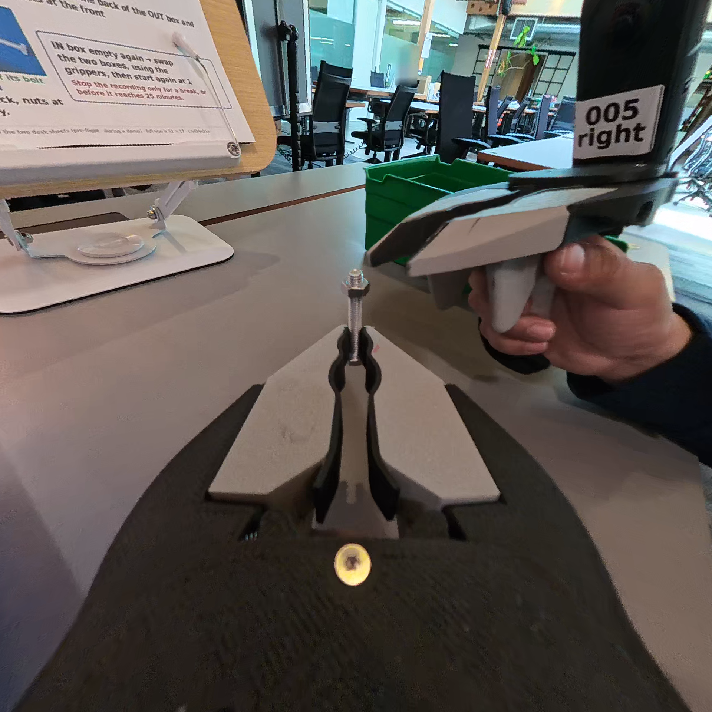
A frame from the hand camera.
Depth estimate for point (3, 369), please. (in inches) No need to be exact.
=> 8 inches.
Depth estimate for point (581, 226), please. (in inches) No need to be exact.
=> 5 inches.
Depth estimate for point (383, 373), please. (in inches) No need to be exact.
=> 4 inches.
